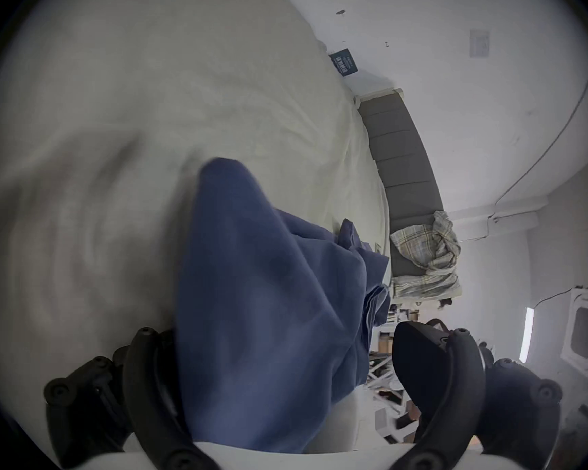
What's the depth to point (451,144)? Its depth is about 1.354 m.
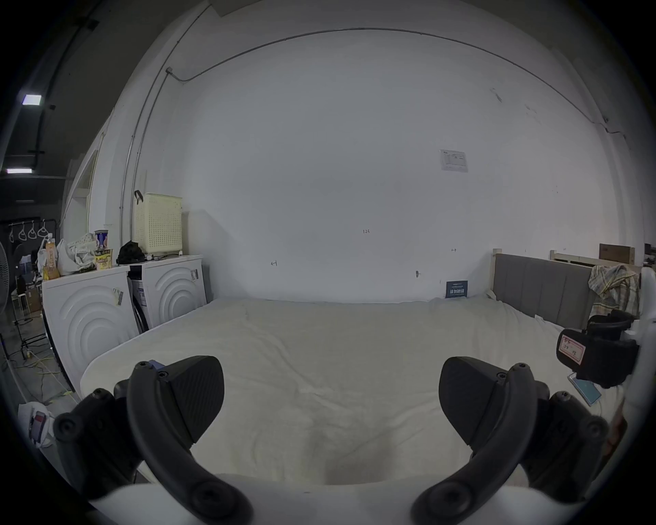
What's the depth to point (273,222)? Its depth is about 1.324 m.
